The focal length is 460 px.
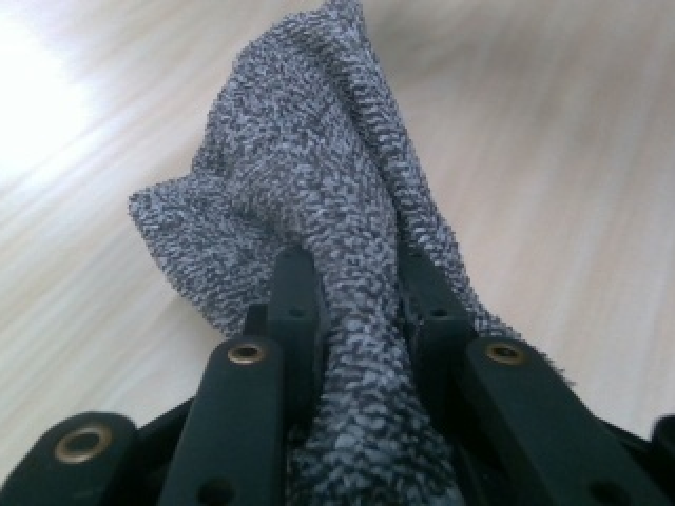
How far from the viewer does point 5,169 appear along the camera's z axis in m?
0.196

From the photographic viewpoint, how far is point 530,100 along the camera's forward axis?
257 millimetres

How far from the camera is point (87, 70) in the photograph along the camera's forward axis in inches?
9.19

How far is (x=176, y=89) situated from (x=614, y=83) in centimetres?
24.6

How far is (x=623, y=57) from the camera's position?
28.6 cm

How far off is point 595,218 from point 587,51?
0.423 ft

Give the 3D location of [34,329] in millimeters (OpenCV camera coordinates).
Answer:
(-113, 29, 161)

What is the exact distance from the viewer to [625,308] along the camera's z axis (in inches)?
7.68

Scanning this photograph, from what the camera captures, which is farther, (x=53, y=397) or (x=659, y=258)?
(x=659, y=258)

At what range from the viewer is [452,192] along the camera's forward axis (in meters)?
0.216

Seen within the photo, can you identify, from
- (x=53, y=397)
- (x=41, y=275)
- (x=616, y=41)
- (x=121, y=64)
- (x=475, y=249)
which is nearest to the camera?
(x=53, y=397)

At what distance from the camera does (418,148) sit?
0.749ft

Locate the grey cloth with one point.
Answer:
(311, 190)

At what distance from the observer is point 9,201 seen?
188 millimetres

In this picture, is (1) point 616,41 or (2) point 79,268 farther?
(1) point 616,41

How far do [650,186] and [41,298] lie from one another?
27.9 cm

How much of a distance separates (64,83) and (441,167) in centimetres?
19.8

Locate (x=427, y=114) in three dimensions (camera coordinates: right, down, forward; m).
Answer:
(0.046, -0.072, 0.242)
